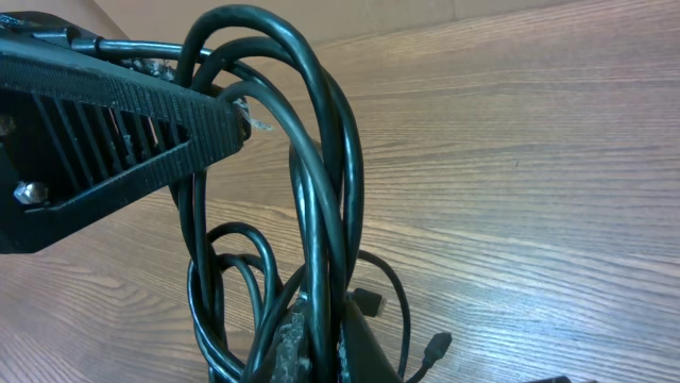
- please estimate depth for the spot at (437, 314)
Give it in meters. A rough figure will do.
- I'd estimate 0.33 meters.
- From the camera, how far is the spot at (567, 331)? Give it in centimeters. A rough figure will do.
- Estimated at 29 centimeters.
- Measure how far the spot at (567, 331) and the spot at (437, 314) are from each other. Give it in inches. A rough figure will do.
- 4 inches or so.
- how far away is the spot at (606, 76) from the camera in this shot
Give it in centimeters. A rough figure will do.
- Roughly 40 centimeters from the viewpoint.
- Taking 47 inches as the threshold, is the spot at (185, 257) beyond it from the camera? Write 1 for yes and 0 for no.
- 0
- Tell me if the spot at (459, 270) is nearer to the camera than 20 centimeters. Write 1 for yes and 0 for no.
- 0
